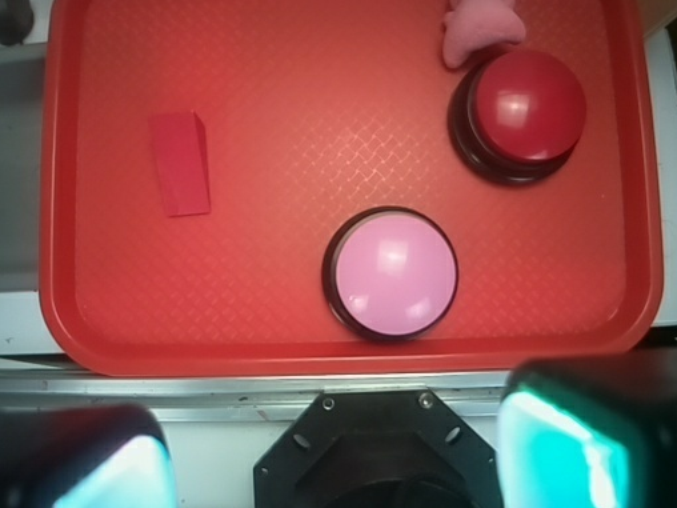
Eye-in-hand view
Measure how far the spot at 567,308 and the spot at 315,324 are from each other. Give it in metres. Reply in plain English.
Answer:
I get 0.166 metres.
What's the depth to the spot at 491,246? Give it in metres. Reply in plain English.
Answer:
That's 0.286 metres.
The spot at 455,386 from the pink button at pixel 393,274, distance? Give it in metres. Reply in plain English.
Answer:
About 0.083 metres, straight-line.
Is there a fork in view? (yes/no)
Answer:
No.
